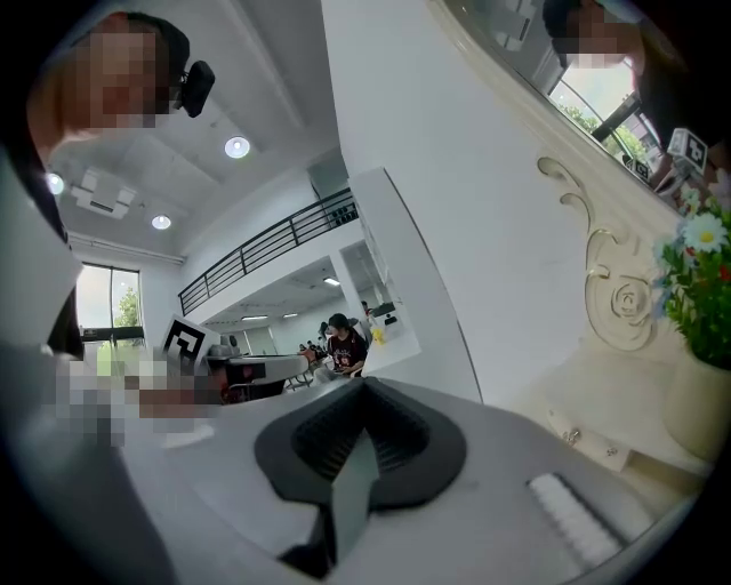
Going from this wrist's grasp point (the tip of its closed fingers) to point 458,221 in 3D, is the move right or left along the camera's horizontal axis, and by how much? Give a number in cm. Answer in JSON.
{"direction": "right", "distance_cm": 33.8}

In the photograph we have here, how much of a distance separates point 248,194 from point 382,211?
5119mm

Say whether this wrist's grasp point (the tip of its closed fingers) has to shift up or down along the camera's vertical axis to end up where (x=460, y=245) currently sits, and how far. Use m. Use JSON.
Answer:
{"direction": "up", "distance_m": 0.231}

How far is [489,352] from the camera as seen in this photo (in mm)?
632

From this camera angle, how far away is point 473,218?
444 millimetres

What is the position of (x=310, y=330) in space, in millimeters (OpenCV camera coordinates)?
(-1791, 1292, 5525)

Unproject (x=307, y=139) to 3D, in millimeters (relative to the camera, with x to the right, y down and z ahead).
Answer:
(-1466, -3997, 3521)

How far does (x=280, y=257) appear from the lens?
362.1 cm

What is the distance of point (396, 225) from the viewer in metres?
0.982

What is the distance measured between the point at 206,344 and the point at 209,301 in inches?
217.28

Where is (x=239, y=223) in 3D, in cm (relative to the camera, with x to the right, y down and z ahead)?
(-347.7, -192.5, 400.6)

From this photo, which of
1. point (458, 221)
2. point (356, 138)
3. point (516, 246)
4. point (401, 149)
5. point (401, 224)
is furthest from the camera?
point (356, 138)

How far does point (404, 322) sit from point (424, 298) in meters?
0.777

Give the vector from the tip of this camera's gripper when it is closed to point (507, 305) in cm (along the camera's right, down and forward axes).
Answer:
(44.0, -1.2, 32.1)

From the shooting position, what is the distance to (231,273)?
3894 mm

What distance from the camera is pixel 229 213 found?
4.080m

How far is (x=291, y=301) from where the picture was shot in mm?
5078

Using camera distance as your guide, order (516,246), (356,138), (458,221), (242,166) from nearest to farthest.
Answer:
1. (516,246)
2. (458,221)
3. (356,138)
4. (242,166)

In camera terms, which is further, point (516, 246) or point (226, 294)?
point (226, 294)

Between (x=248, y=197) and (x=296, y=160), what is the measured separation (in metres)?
1.743

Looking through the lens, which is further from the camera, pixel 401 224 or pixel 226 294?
pixel 226 294

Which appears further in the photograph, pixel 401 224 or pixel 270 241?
pixel 270 241

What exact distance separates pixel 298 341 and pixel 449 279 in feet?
18.519

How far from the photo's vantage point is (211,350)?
162mm

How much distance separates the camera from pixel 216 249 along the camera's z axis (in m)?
4.018

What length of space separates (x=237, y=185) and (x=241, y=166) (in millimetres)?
582

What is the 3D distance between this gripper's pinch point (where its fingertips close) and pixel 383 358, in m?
1.071
